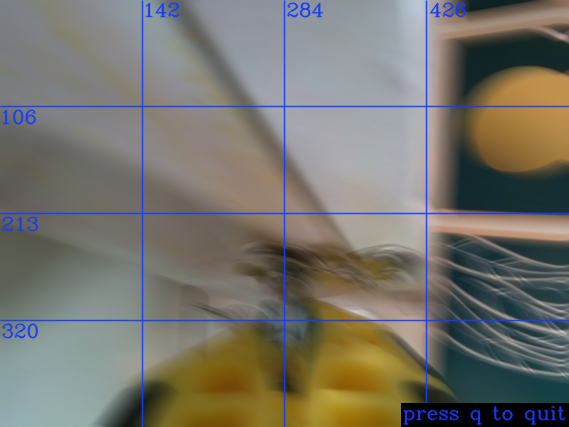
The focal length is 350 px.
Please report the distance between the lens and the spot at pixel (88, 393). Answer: 130mm
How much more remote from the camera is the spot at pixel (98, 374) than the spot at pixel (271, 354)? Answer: 59mm
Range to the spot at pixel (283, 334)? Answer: 70mm
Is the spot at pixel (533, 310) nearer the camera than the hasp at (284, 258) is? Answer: no
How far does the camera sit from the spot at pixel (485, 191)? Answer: 606mm
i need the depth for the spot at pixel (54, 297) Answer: 116mm
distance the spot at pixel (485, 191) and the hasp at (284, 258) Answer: 637mm
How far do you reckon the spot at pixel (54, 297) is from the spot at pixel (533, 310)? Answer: 682mm
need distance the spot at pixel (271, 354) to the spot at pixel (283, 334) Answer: 7mm
